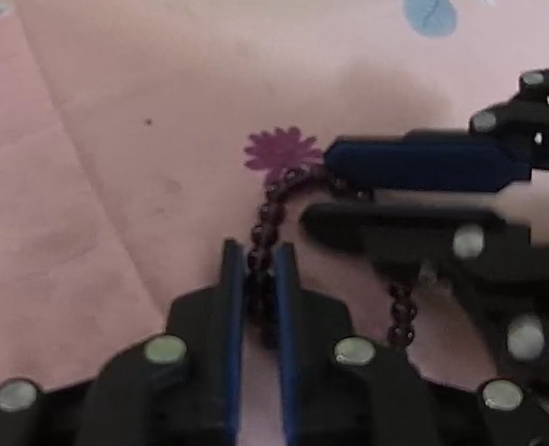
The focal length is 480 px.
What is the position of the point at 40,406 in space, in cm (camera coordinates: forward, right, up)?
(6.6, -3.7, -3.1)

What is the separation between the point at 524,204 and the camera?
6.12 inches

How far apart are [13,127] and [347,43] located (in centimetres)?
12.9

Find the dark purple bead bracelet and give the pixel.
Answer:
(271, 216)

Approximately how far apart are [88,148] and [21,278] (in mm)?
46

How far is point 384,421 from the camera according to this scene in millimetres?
68

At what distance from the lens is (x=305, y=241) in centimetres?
13.7

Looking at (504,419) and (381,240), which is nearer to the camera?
(504,419)

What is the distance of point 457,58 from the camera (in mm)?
184

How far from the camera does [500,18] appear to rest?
0.675ft

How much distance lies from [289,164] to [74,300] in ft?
0.248

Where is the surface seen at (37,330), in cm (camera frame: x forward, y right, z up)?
(11.2, -6.1, -3.0)

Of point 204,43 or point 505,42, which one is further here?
point 505,42

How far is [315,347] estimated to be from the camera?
87mm

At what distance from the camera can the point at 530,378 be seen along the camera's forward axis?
0.262 feet

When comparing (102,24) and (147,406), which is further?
(102,24)

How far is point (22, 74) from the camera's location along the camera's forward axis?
0.147 metres

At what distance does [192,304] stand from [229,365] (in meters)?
0.020
